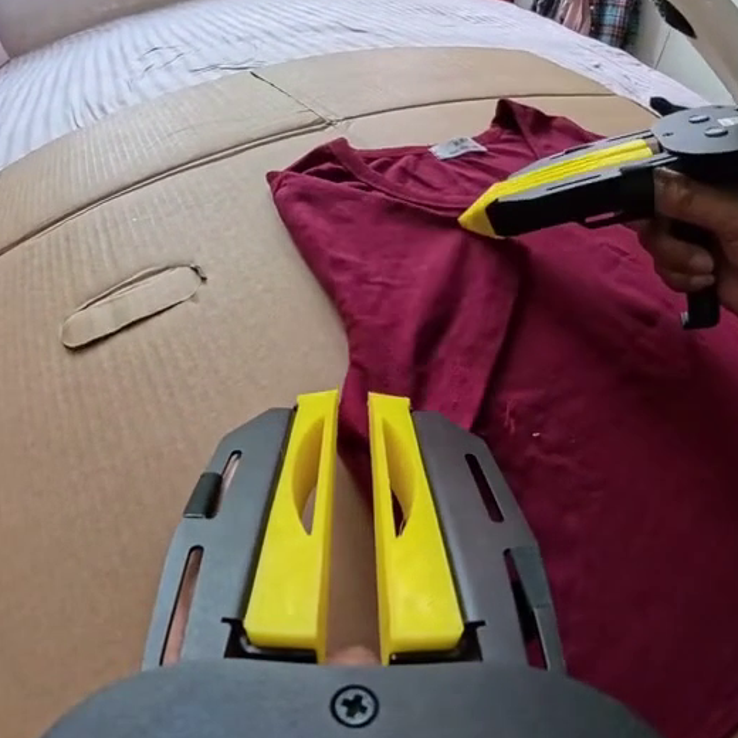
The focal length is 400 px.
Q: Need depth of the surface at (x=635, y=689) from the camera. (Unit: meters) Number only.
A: 0.182
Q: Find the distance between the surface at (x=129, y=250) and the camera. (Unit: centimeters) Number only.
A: 36.2
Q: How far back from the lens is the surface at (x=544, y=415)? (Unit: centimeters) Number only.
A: 28.7
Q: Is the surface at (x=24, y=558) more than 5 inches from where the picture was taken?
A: yep
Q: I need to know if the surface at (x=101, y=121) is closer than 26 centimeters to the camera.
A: nope
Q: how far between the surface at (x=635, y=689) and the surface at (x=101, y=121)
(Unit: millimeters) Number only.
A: 1012
